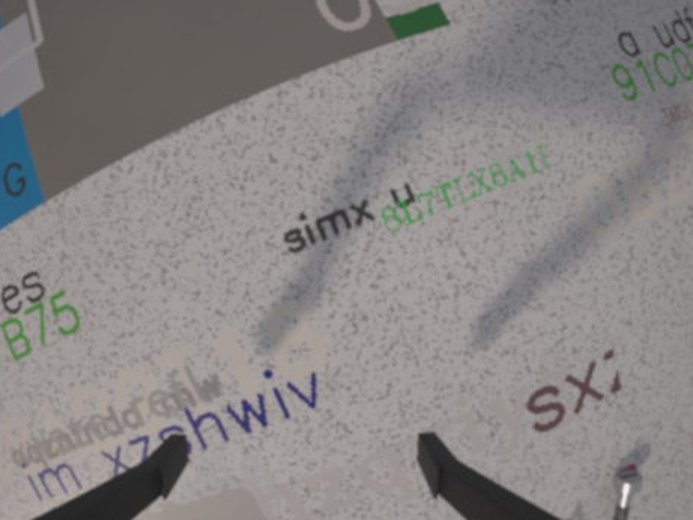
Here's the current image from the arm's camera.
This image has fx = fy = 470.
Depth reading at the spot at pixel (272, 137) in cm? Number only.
18
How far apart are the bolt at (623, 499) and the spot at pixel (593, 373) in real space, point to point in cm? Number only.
7
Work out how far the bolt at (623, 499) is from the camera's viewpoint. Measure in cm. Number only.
18
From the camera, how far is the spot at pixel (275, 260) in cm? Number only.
18
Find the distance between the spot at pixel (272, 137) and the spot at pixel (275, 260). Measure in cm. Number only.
5
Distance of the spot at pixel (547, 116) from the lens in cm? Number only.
18
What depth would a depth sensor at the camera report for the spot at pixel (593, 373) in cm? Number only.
18
